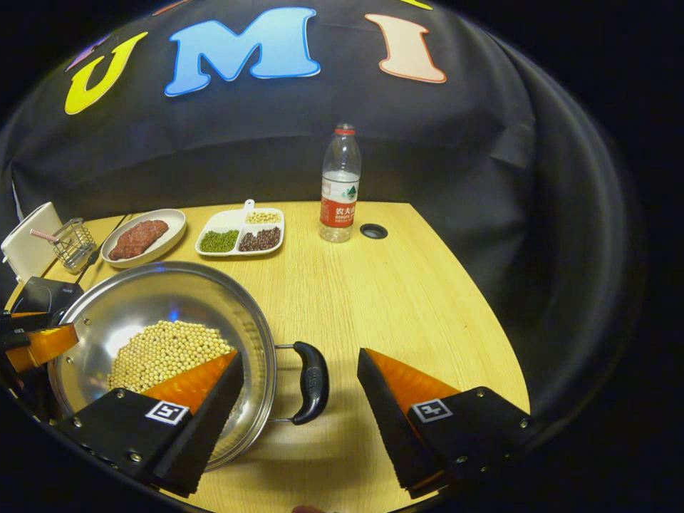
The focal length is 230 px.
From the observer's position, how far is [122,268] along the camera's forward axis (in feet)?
0.877

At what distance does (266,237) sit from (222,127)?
30.1cm

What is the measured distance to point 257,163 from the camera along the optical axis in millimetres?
443

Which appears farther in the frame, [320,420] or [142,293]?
[142,293]

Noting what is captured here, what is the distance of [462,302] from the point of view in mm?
295

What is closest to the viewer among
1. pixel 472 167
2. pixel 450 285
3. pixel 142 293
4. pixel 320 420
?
pixel 320 420

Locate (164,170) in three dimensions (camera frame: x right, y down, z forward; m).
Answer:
(-0.407, -0.243, 0.391)

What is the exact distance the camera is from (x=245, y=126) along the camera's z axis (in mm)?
378

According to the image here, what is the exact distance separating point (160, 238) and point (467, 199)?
0.755m

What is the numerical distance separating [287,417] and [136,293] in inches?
9.42

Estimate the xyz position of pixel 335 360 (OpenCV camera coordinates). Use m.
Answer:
(-0.002, 0.121, 0.215)

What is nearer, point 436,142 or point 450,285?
point 450,285

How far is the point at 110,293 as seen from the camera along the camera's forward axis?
168 mm

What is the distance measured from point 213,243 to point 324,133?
33.9 centimetres

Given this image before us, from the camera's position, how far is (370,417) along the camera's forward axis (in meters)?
0.162

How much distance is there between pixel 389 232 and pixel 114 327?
19.06 inches

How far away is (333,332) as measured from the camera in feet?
0.807

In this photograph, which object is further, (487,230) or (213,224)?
(487,230)

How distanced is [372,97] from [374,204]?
0.294m

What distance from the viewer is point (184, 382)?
7.9 cm

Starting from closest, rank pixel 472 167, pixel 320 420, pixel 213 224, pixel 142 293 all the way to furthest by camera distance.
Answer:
pixel 320 420 → pixel 142 293 → pixel 213 224 → pixel 472 167

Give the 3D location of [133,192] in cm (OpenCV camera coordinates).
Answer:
(-53.6, -20.4, 39.8)

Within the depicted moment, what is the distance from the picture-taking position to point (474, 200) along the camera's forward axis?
543mm
